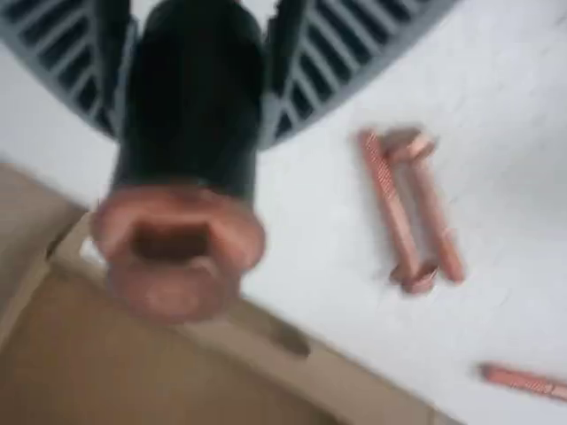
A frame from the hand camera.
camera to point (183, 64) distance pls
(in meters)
0.110 meters

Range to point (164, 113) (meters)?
0.105 meters

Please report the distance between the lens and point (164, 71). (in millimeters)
110 millimeters

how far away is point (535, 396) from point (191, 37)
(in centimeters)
30.7 centimeters

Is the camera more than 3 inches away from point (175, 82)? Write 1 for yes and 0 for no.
1

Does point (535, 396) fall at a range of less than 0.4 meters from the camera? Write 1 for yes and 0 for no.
1

